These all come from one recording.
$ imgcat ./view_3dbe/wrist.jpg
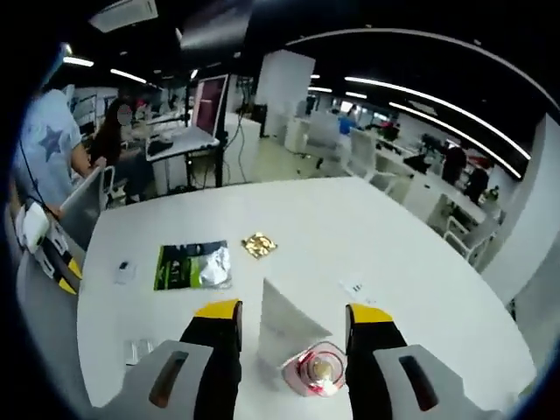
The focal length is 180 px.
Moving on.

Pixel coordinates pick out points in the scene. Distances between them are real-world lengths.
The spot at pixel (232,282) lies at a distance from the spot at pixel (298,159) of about ten feet.
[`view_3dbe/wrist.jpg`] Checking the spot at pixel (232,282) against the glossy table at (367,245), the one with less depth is the spot at pixel (232,282).
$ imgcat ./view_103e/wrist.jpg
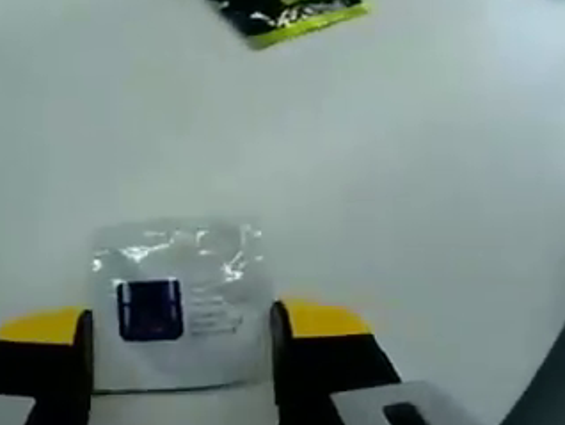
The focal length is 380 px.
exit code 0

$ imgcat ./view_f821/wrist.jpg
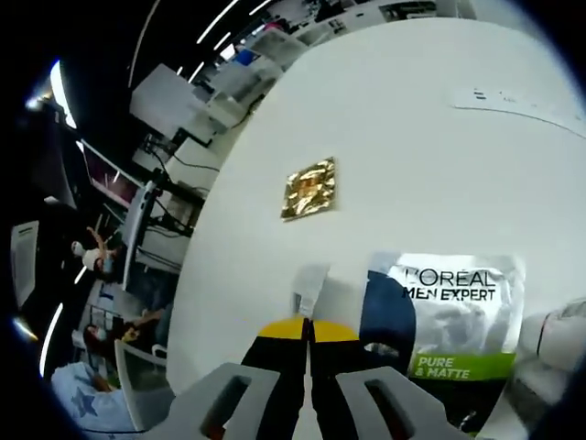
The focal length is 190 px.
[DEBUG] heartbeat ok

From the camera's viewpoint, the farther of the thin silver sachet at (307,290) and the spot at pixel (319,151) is the spot at pixel (319,151).
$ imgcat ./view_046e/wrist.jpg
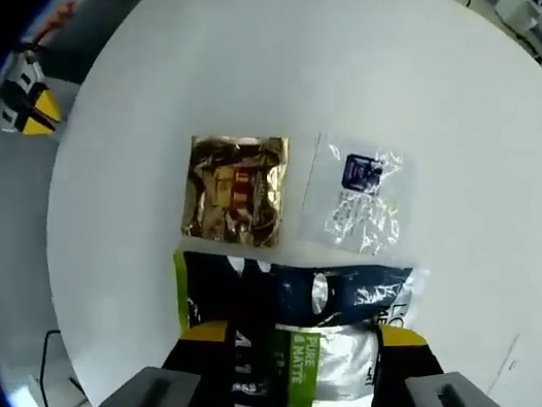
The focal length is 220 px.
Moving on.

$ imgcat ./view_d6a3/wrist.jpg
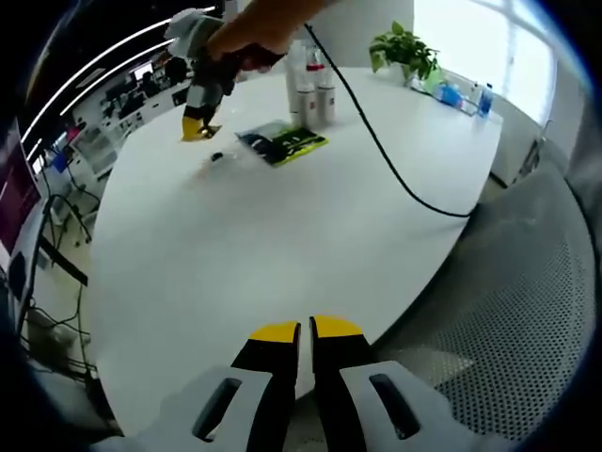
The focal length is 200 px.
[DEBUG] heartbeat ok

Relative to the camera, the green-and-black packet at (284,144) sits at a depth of one foot.
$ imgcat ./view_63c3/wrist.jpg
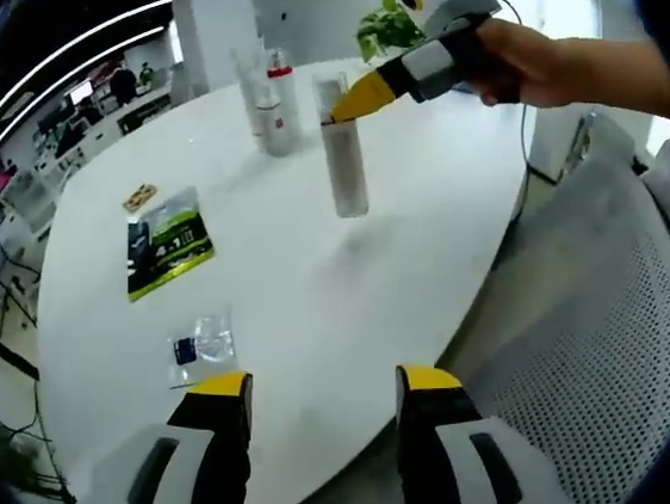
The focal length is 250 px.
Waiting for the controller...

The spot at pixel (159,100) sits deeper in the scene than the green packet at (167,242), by five feet.
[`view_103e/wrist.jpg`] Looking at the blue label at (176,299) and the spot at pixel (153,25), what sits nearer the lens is the blue label at (176,299).
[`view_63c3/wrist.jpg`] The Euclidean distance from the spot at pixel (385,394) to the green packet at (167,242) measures one foot.
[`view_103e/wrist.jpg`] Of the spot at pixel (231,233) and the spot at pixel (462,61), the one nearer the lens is the spot at pixel (231,233).
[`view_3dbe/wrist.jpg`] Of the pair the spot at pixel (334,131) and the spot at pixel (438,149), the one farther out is the spot at pixel (438,149).
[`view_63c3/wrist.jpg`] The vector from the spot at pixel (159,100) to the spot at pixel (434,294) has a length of nine feet.
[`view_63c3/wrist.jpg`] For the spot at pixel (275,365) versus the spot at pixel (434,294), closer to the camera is the spot at pixel (275,365).
